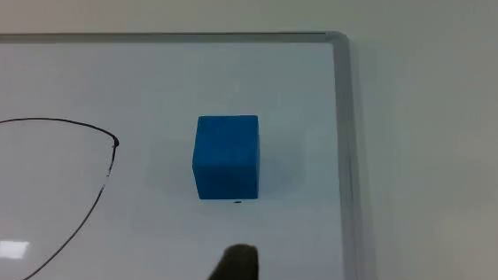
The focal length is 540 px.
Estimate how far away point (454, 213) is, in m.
0.435
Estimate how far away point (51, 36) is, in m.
0.593
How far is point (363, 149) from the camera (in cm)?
48.1
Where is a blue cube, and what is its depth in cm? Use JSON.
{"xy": [226, 146], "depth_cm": 41.6}
